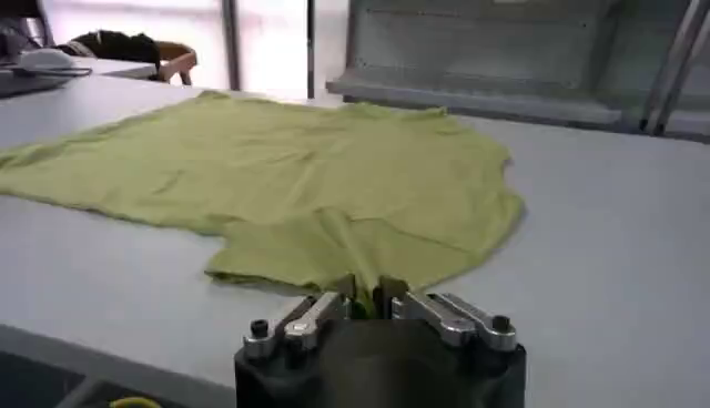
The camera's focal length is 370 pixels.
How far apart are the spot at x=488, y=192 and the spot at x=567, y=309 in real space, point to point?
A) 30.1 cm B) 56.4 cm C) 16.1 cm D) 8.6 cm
C
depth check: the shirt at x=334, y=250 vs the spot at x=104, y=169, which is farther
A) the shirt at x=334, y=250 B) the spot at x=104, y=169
B
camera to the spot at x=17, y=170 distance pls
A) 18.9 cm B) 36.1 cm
B
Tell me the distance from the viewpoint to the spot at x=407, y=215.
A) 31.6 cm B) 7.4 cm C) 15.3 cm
A
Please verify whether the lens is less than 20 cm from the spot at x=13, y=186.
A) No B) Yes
A
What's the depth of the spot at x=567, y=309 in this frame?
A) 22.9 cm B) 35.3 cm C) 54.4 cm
A
